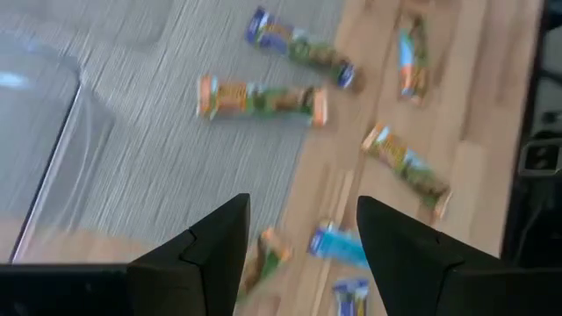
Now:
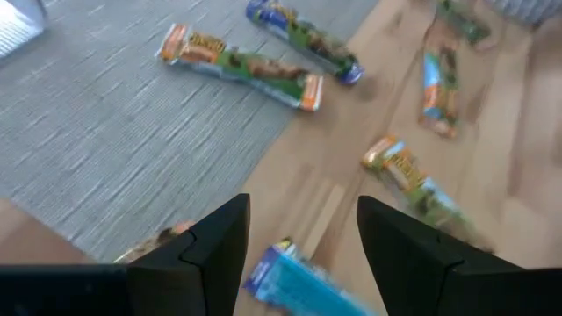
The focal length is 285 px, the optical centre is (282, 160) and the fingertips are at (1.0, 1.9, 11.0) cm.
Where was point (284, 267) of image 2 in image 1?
[329, 237]
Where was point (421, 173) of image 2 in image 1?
[402, 148]
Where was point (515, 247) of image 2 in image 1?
[465, 181]
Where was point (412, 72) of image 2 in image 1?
[390, 52]
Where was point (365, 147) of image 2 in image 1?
[362, 137]
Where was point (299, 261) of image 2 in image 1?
[337, 230]
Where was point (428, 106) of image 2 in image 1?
[404, 87]
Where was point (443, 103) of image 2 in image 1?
[416, 81]
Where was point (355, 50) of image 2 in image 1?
[342, 45]
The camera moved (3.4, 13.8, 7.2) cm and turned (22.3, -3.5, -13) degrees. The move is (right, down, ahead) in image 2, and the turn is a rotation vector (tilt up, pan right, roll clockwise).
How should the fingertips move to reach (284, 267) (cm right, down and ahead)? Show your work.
In image 1: (329, 237)
Lens distortion: small
Without the rotation = (329, 237) rotated by (-22.3, 3.5, 13) degrees = (322, 393)
Disparity in y = 393 - 267 = 126 px
Pixels from centre = 393 - 160 = 233 px
Depth = (focal length · move down - pixels from centre · move ahead) / disparity = (285 · 13.8 - 233 · 7.2) / 126 = (3933 - 1677.6) / 126 = 2255.4 / 126 = 17.9 cm
Right of the camera = (x - centre x) · depth / focal length = (284 - 282) · 17.9 / 285 = 0.1 cm
Down from the camera = (y - centre y) · depth / focal length = (267 - 160) · 17.9 / 285 = 6.7 cm
Offset = (right, down, depth) - fingertips = (0.1, 6.7, 17.9) - (1.0, 1.9, 11.0) = (-0.9, 4.8, 6.9) cm
Would closing now pinch that exact spot? no
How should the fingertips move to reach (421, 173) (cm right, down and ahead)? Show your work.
In image 1: (402, 148)
Lens distortion: small
Without the rotation = (402, 148) rotated by (-22.3, 3.5, 13) degrees = (420, 297)
Disparity in y = 297 - 173 = 124 px
Pixels from centre = 297 - 160 = 137 px
Depth = (focal length · move down - pixels from centre · move ahead) / disparity = (285 · 13.8 - 137 · 7.2) / 124 = (3933 - 986.4) / 124 = 2946.6 / 124 = 23.8 cm
Right of the camera = (x - centre x) · depth / focal length = (421 - 282) · 23.8 / 285 = 11.6 cm
Down from the camera = (y - centre y) · depth / focal length = (173 - 160) · 23.8 / 285 = 1.1 cm
Offset = (right, down, depth) - fingertips = (11.6, 1.1, 23.8) - (1.0, 1.9, 11.0) = (10.6, -0.8, 12.8) cm
Would closing now pinch that exact spot? no
